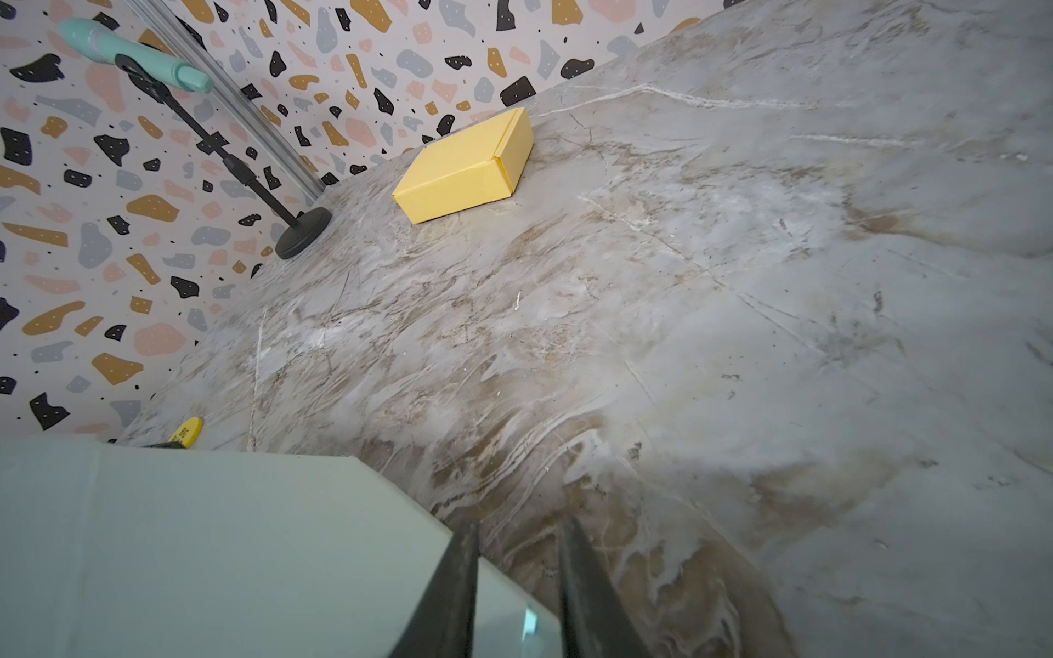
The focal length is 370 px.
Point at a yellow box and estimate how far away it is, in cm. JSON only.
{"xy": [466, 172], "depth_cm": 39.1}
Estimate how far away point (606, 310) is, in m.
0.244
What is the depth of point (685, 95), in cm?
35.7
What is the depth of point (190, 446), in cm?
40.5
